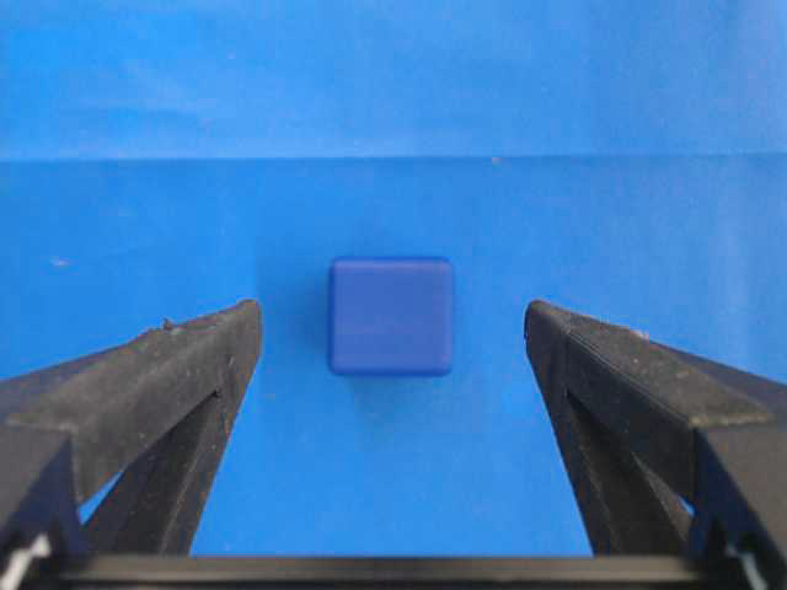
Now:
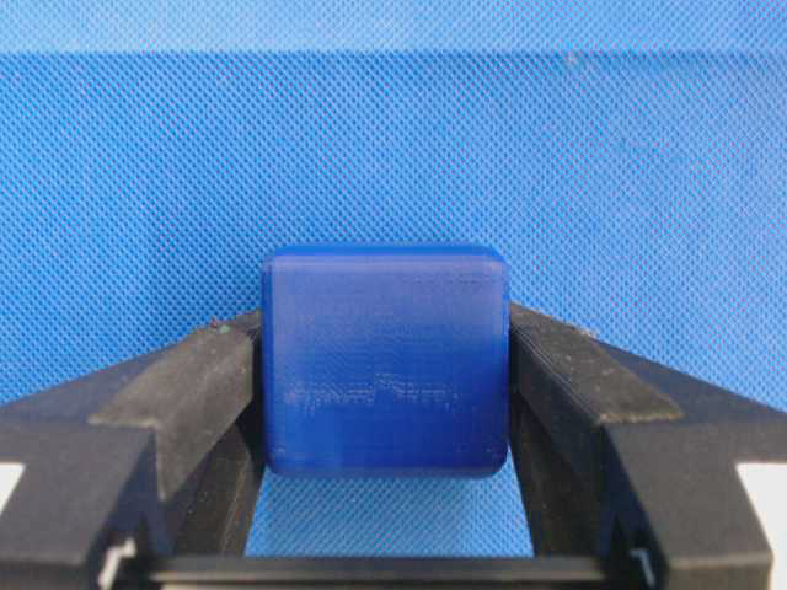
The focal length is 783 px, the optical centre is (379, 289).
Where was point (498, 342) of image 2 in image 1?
moved
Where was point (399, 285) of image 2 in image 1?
[395, 284]
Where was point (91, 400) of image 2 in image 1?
on the gripper
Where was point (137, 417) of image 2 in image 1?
on the gripper
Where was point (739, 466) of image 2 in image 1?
moved
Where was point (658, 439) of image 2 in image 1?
on the gripper
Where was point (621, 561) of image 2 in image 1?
on the gripper
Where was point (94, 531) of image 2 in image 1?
on the gripper
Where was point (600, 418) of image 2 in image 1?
on the gripper
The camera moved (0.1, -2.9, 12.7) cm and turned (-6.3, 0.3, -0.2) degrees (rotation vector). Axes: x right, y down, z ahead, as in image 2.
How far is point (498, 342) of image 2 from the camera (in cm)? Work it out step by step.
Same point in image 1: it moved, so can't triangulate
Depth ≈ 13.0 cm
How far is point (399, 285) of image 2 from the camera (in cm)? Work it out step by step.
Same point in image 1: (395, 284)
Lens distortion: small
Corrected for the turn = (395, 284) rotated by (6.3, -0.3, 0.2) degrees = (391, 198)
Parallax in y = 198 - 285 = -87 px
Pixels from centre = 198 - 289 = -91 px
Depth = (focal length * move down - pixels from centre * move ahead) / parallax = (783 * (-2.9) - (-91) * 12.7) / (-87) = (-2270.7 - (-1155.7)) / (-87) = -1115 / (-87) = 12.8 cm
